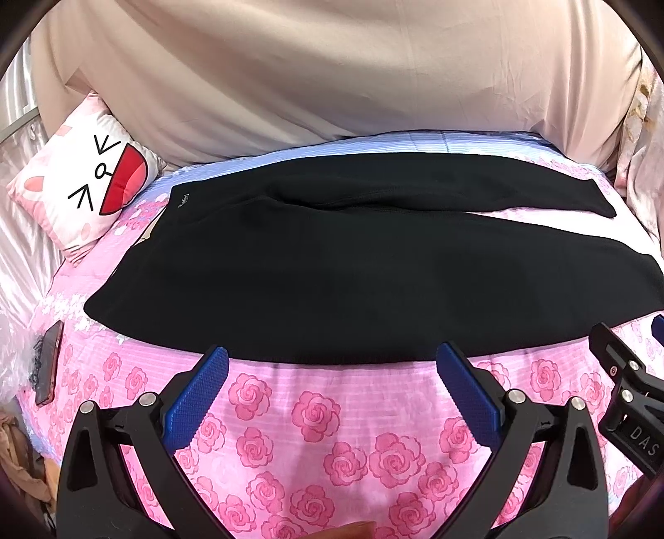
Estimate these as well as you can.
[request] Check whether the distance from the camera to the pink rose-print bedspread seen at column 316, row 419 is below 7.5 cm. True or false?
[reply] false
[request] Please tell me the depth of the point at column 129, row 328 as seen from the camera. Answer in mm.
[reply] It's about 225 mm away.
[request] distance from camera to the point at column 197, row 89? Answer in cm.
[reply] Somewhere near 34.9 cm.
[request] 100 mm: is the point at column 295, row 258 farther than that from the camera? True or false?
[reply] true
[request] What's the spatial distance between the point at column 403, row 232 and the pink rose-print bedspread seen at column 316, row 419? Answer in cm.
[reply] roughly 19.9 cm
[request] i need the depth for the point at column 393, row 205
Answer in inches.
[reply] Maybe 11.4 in.
